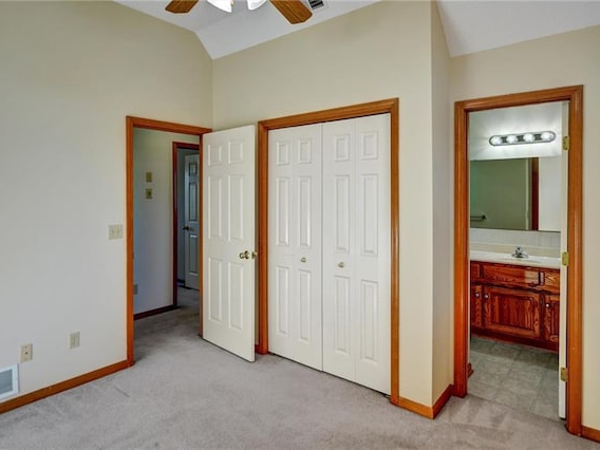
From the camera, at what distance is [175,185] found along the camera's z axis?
194 inches

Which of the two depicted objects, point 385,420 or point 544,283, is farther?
point 544,283

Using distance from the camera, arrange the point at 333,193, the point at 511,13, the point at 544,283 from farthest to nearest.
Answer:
1. the point at 544,283
2. the point at 333,193
3. the point at 511,13

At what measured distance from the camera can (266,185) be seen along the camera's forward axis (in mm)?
3411

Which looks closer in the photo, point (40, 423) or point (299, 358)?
point (40, 423)

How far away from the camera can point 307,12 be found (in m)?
2.13

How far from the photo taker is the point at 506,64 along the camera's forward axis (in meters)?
2.56

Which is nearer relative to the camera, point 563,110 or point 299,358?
point 563,110

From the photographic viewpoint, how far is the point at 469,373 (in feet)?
10.3

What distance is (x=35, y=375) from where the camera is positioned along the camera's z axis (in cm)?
267

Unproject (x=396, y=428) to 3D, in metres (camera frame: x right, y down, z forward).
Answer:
(0.57, 1.20, 2.38)

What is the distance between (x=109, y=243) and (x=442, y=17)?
9.22 ft

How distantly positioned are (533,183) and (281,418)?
3256 mm

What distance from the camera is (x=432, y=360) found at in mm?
2518

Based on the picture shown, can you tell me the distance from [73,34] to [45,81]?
41 centimetres

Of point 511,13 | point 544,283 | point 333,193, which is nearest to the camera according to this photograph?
point 511,13

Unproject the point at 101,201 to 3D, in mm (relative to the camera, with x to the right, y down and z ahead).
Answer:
(-1492, -179, 2998)

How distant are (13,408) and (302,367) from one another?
1.98m

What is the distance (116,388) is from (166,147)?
293 cm

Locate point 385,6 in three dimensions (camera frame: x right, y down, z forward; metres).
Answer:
(0.55, -1.42, 2.63)

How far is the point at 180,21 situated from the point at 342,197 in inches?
80.7

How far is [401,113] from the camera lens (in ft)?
8.47

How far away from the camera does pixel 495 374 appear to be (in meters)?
3.18
